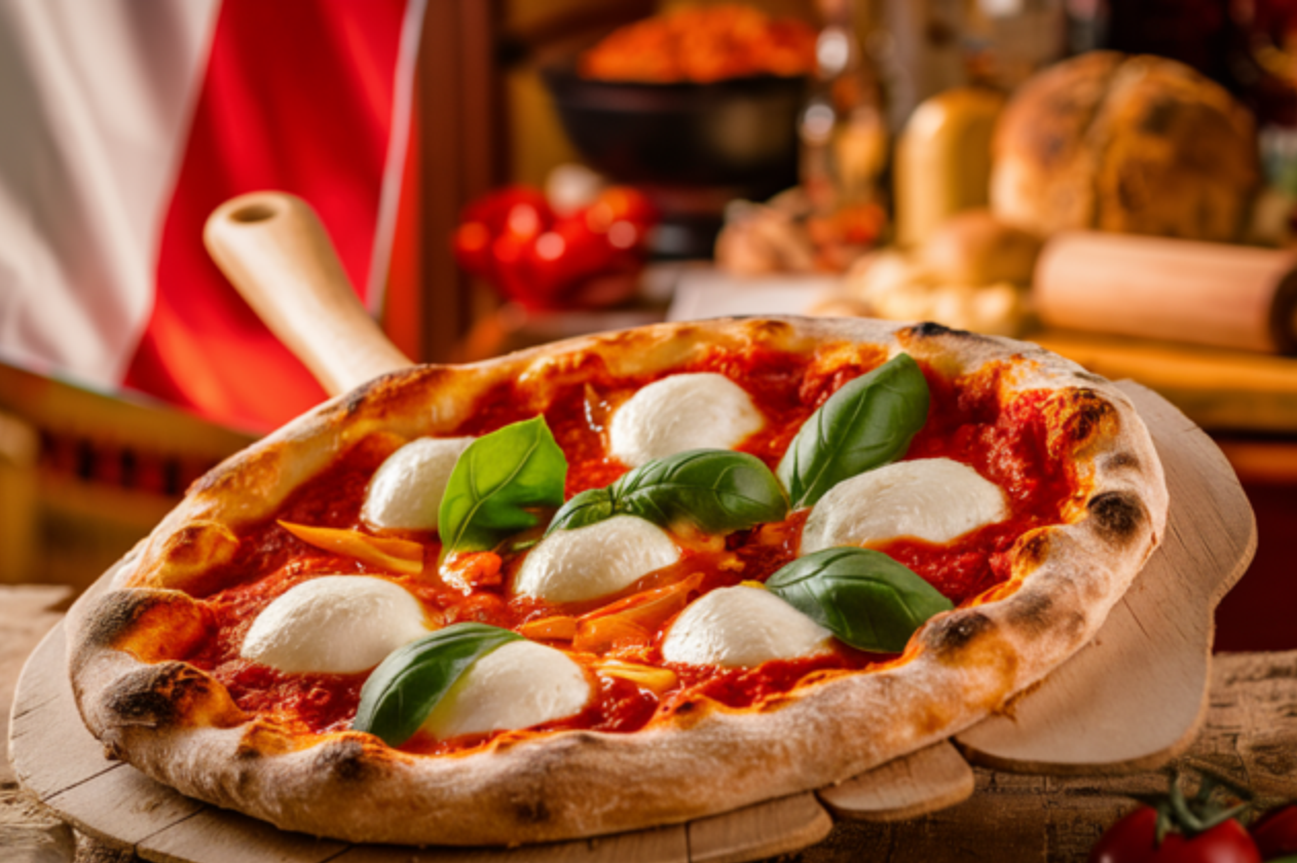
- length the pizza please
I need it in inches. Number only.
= 13.3
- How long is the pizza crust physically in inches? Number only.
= 11.8
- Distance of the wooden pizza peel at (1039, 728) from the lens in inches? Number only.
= 25.1
